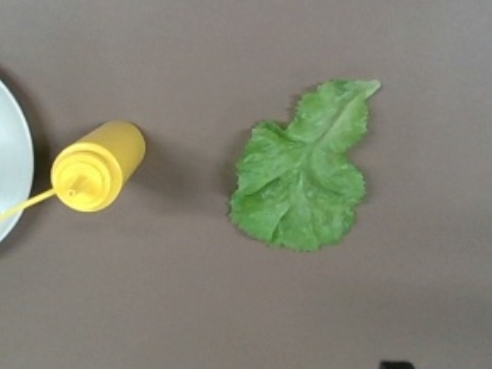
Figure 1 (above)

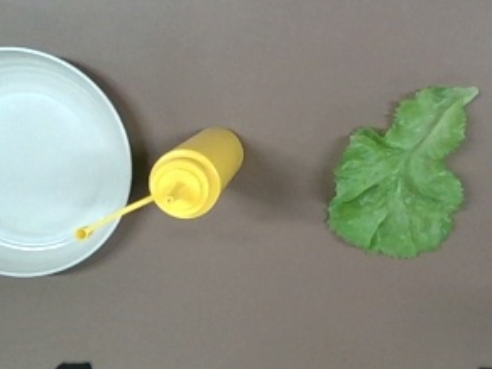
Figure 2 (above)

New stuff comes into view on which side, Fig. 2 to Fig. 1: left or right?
right
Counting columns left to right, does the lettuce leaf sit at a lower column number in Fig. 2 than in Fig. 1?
no
